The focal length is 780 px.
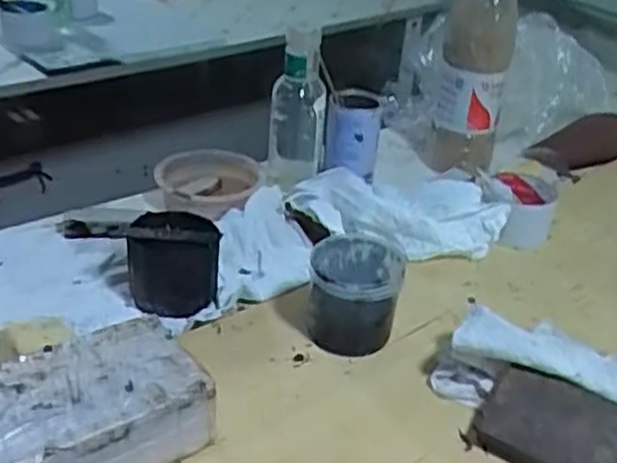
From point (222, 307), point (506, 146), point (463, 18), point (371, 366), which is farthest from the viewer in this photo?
point (506, 146)

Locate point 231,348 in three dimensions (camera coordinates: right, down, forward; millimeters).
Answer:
(-68, 103, 688)

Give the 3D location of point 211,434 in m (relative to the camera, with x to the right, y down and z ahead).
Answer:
(-0.073, 0.151, 0.580)

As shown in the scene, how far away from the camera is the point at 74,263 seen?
31.38 inches

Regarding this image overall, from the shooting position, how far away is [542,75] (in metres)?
1.12

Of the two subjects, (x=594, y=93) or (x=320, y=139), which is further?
(x=594, y=93)

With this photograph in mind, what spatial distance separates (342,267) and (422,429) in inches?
6.79

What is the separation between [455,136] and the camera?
1091 millimetres

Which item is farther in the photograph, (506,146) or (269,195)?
(506,146)

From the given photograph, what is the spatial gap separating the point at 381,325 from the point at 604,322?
23.5 cm

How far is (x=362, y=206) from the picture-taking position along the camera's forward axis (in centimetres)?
85.1

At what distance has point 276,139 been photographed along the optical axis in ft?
3.25

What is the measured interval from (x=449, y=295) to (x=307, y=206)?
204 mm

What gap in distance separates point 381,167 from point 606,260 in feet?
1.25

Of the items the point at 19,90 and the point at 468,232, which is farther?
the point at 19,90

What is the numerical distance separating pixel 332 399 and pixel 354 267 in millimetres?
135

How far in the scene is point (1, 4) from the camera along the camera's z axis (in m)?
1.19

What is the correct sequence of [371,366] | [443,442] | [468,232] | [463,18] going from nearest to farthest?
1. [443,442]
2. [371,366]
3. [468,232]
4. [463,18]

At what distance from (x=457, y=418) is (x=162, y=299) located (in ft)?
0.98

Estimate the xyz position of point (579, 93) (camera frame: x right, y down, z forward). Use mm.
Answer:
(390, -198, 1132)

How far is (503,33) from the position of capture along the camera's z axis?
99.1 centimetres

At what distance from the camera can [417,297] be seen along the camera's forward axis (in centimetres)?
77.8

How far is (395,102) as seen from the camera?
1.19 m
